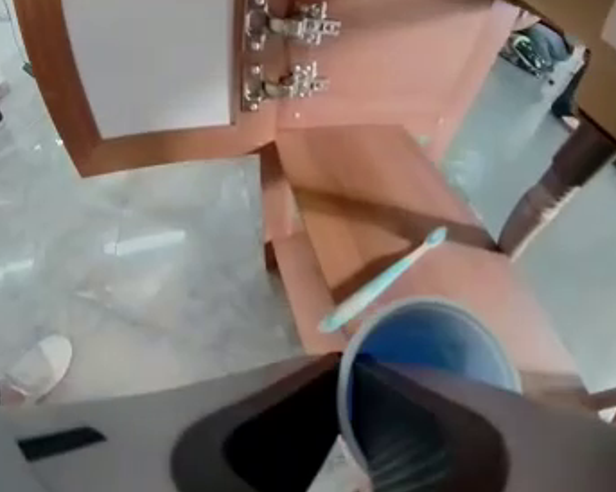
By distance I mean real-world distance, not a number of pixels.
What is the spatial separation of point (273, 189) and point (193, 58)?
0.261 meters

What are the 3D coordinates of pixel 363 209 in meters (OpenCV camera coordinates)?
(0.064, -0.043, 0.307)

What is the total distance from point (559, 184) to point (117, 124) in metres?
0.453

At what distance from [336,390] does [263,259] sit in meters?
0.636

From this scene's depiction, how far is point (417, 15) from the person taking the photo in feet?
0.833

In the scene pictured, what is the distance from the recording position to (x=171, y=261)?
702mm

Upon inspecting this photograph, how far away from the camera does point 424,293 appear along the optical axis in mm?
253

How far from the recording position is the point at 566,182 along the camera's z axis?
14.5cm

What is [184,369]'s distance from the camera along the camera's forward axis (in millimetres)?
583

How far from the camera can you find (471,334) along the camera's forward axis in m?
0.109

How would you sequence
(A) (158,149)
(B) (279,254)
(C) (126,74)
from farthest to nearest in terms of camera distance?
(B) (279,254) > (A) (158,149) > (C) (126,74)

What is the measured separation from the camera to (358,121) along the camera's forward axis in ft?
1.280

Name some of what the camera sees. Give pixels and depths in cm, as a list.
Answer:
- light-blue toothbrush [387, 281]: 25.3 cm
- blue cup [431, 345]: 11.9 cm
- cabinet door [157, 47]: 22.2 cm

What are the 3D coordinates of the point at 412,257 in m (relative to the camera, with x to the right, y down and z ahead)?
(0.109, 0.014, 0.270)

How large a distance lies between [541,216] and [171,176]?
37.41 inches

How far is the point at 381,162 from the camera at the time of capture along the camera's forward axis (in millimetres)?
353

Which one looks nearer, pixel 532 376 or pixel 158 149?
pixel 532 376

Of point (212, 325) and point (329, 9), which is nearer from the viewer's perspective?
point (329, 9)
